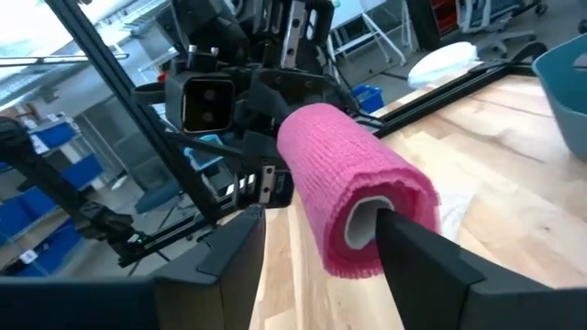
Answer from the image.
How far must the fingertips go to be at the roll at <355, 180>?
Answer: about 2.2 cm
